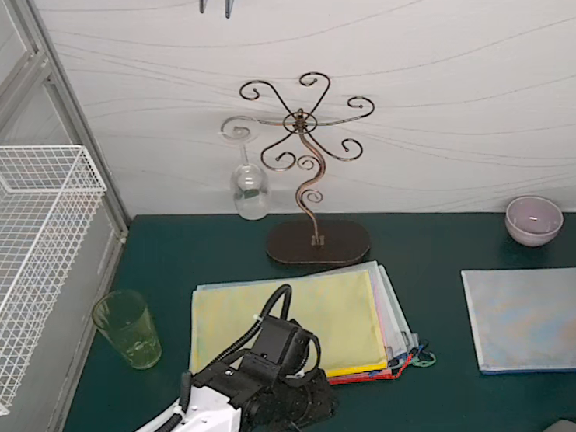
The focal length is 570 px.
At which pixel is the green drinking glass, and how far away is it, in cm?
(123, 319), 96.1 cm
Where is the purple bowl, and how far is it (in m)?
(532, 221), 1.203 m
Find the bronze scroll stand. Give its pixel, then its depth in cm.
(294, 245), 117.3 cm
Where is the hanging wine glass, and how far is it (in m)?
(249, 182), 0.970 m
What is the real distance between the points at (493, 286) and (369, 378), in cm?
32.3
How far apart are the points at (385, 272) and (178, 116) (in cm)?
49.2
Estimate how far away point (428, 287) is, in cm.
112.7
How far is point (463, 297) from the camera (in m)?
1.110
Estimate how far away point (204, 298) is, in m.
1.095
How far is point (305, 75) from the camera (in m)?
1.005
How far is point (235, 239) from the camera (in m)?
1.192
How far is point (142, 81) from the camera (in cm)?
100.7
